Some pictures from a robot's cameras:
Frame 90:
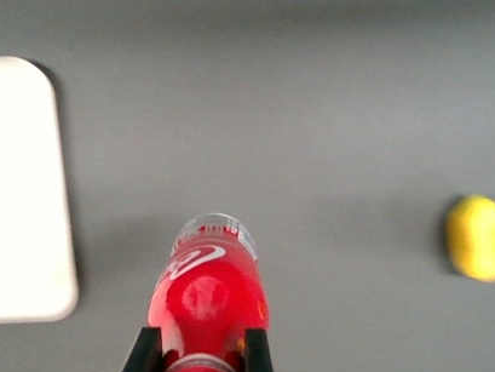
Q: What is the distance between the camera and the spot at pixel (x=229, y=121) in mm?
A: 460
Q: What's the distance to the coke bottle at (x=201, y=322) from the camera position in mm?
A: 157
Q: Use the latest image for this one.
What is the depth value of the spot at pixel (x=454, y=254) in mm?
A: 497
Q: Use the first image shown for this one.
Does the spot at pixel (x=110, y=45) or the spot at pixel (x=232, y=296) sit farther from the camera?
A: spot at pixel (x=110, y=45)
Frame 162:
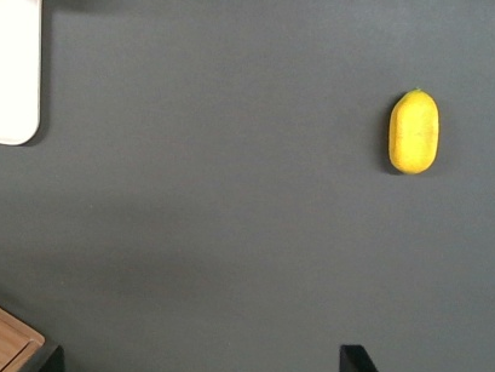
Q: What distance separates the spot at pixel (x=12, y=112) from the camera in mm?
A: 532
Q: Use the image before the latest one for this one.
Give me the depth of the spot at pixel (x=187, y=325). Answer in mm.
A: 156
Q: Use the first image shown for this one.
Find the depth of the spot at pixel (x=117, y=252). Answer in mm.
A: 479
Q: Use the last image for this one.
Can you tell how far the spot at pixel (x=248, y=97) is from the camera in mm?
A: 522
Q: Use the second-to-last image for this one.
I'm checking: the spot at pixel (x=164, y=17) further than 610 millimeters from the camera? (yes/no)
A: no
